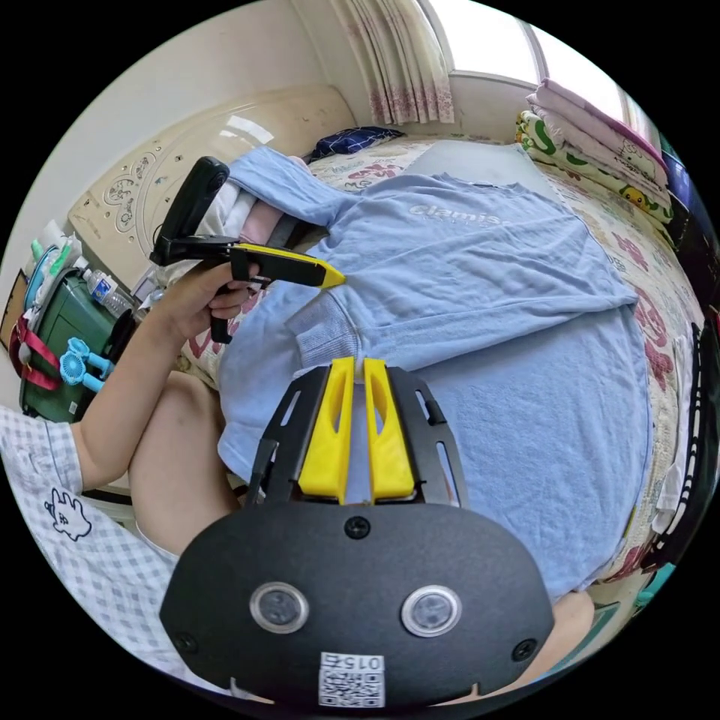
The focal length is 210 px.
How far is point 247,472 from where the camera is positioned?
0.708 feet

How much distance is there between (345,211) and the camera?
0.430 m

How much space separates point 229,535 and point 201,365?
1.472ft

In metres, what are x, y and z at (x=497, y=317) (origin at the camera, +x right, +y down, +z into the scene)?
(0.172, -0.059, 0.220)

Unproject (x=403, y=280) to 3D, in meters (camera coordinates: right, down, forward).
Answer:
(0.065, -0.119, 0.275)

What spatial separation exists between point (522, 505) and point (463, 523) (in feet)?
0.630

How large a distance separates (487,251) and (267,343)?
15.05 inches

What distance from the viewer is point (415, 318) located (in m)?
0.243

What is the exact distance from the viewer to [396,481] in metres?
0.061

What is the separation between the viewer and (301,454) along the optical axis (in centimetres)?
6.8

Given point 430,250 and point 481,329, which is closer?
point 481,329

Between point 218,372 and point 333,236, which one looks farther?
point 333,236

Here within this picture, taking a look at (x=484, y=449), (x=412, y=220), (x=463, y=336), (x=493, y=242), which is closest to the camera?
(x=484, y=449)

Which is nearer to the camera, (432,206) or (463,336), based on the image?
(463,336)

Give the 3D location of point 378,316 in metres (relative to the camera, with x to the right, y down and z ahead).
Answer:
(0.027, -0.062, 0.256)

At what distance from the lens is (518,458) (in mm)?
163

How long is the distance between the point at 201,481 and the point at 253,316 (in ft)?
0.918

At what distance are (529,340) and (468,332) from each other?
0.284ft

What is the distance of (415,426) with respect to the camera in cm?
7.8

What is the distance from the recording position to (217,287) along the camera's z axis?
0.585ft

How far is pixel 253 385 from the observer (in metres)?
0.281

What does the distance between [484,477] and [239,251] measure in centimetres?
31.4

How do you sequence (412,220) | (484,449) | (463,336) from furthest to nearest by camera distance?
1. (412,220)
2. (463,336)
3. (484,449)
